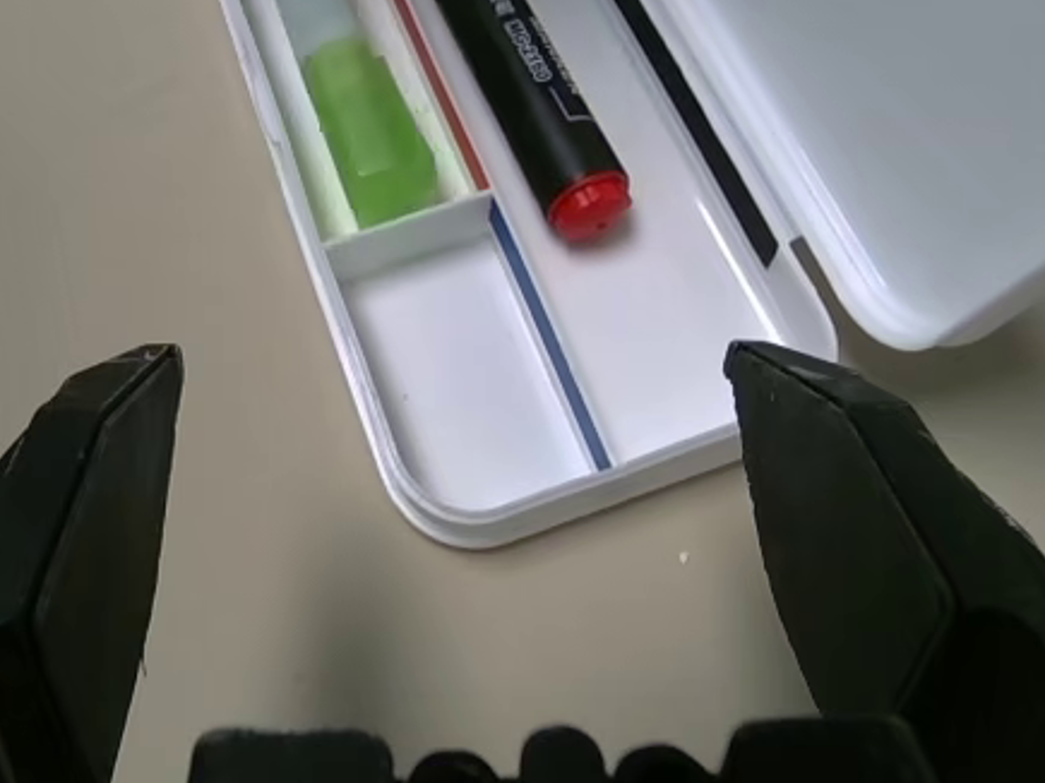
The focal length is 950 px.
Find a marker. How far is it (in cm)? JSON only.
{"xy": [580, 186], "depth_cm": 18.6}
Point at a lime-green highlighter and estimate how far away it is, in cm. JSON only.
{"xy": [383, 157], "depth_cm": 18.6}
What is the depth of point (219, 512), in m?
0.18
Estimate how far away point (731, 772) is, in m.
0.06
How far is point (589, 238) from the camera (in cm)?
19.4
